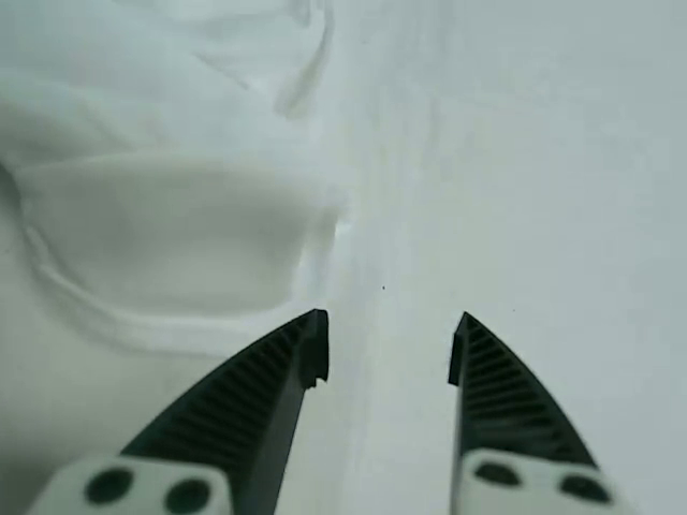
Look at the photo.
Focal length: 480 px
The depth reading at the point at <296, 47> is 185 millimeters.
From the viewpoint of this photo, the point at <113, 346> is 197 millimeters away.
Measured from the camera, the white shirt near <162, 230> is 189 millimeters away.
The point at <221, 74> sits 184 millimeters from the camera.
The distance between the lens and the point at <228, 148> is 187 millimeters.
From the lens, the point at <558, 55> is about 192 millimeters away.
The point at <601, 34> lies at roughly 192 millimeters from the camera.
